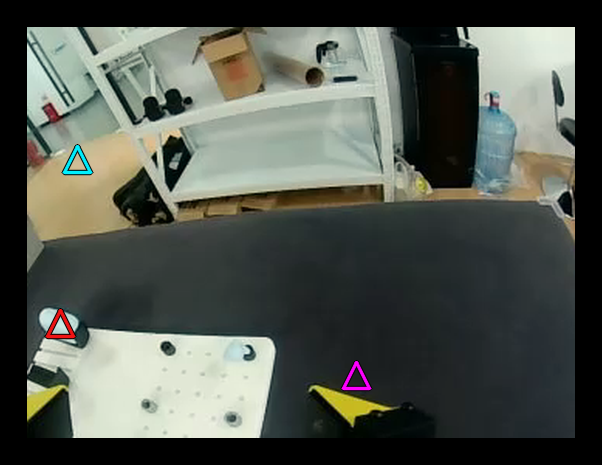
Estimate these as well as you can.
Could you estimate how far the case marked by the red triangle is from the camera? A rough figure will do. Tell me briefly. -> The depth is 27 centimetres.
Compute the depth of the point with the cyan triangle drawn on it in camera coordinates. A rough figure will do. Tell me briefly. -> The camera is 287 centimetres from the point with the cyan triangle drawn on it.
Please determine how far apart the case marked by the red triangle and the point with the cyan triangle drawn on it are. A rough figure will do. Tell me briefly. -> I get 346 centimetres.
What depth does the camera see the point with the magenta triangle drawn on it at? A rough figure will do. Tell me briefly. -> It's roughly 25 centimetres from the lens.
